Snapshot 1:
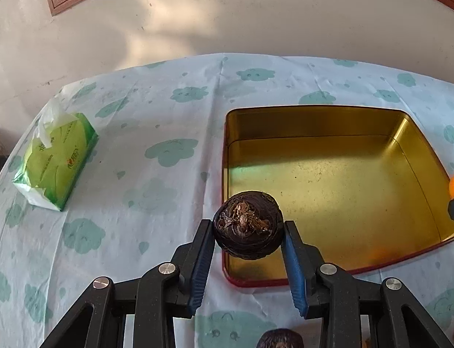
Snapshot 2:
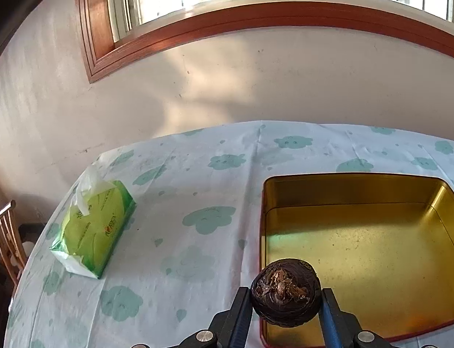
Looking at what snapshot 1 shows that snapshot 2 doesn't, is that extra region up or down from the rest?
down
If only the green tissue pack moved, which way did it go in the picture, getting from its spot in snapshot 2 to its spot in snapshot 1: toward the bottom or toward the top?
toward the top
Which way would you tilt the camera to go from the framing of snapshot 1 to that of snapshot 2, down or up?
up
